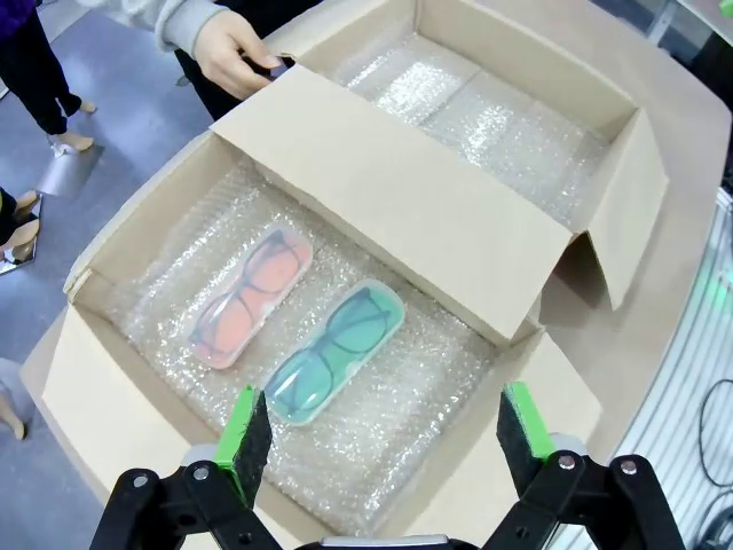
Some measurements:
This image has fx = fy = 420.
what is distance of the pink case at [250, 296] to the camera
about 43.2 cm
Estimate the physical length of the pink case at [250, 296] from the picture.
about 17.2 cm
